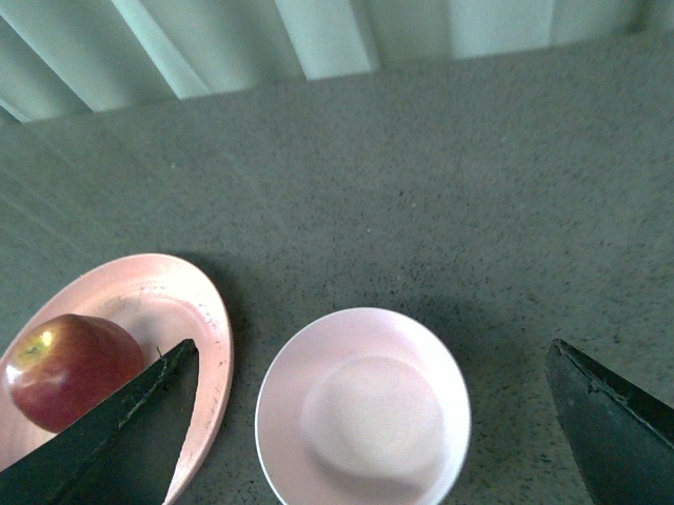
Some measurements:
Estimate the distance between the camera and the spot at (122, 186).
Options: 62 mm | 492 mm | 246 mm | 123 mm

492 mm

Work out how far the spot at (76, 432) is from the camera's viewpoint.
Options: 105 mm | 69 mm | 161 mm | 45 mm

69 mm

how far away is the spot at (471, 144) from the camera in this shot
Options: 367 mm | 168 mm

367 mm

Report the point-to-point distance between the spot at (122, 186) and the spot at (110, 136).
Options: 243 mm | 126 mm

126 mm

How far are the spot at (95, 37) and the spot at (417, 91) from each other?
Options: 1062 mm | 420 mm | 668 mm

420 mm

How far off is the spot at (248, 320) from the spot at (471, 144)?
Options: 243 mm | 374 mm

243 mm

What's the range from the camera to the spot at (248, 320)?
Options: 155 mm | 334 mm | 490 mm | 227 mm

334 mm

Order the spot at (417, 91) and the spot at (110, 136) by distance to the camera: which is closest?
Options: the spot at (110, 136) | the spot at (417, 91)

the spot at (417, 91)

